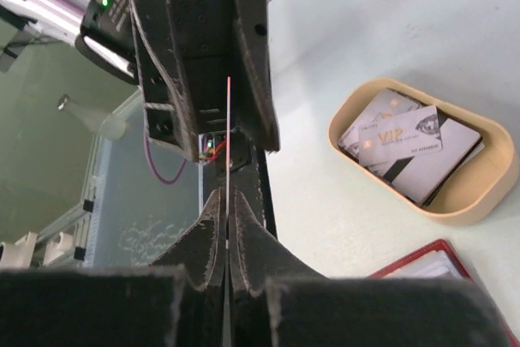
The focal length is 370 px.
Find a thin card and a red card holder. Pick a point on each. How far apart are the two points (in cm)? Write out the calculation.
Thin card: pixel (403, 136), depth ~ 39.1 cm
Red card holder: pixel (439, 246), depth ~ 34.5 cm
Offset across the image ~ 10.6 cm
Depth offset = 39.1 - 34.5 = 4.6 cm
Distance = sqrt(offset across the image**2 + depth offset**2) = sqrt(10.6**2 + 4.6**2) = 11.6 cm
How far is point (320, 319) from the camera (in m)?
0.03
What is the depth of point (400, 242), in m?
0.38
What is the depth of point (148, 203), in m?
0.74
